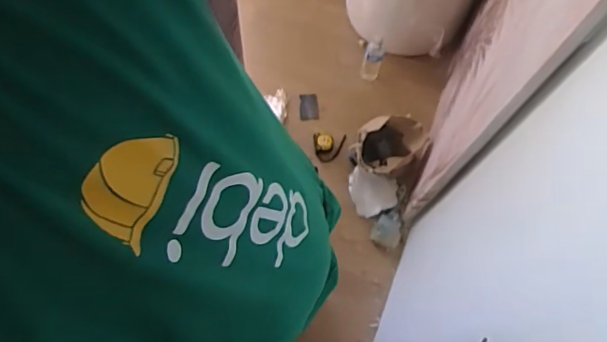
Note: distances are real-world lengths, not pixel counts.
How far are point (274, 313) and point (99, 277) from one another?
0.634 ft

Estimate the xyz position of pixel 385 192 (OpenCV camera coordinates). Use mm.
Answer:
(267, 69, 1560)

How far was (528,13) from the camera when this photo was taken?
36.27 inches

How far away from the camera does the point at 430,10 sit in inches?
60.25

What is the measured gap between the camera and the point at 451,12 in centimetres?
151.1

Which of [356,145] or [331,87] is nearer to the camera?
[356,145]

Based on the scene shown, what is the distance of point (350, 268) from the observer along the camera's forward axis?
1497 millimetres

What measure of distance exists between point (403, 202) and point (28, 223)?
56.93 inches

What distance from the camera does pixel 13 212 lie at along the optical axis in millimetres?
183

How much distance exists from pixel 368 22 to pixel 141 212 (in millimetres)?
1609

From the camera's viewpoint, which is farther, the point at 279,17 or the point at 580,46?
the point at 279,17

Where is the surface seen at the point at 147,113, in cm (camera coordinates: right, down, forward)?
(-6.9, -2.5, 20.9)

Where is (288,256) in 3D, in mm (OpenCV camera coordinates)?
(-12, 72, 405)

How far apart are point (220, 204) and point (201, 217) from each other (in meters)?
0.02

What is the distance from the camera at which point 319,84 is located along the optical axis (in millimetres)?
1689

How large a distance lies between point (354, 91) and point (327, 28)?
0.29m

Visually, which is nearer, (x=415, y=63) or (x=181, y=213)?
(x=181, y=213)

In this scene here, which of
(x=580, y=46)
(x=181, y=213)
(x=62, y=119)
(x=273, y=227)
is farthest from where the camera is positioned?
(x=580, y=46)

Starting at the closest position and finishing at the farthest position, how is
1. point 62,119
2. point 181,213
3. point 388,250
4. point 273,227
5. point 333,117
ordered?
point 62,119 < point 181,213 < point 273,227 < point 388,250 < point 333,117

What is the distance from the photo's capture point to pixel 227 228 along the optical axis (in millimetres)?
310

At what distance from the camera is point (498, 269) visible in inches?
36.78

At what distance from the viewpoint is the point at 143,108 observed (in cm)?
20.7

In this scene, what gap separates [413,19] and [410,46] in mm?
124
